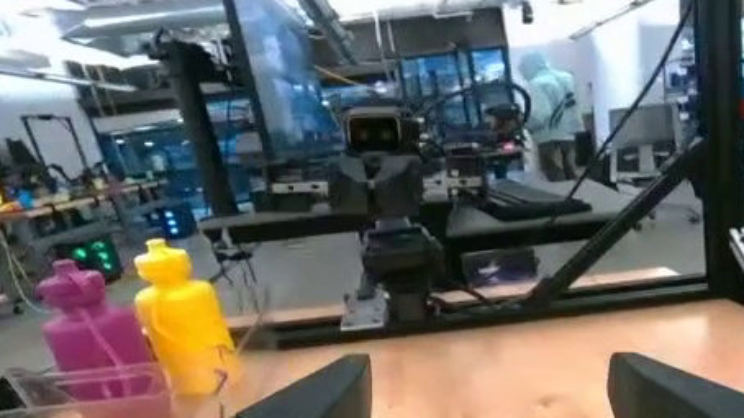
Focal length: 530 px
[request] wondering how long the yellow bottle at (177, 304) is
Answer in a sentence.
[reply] From one end to the other, the yellow bottle at (177, 304) is roughly 178 mm.
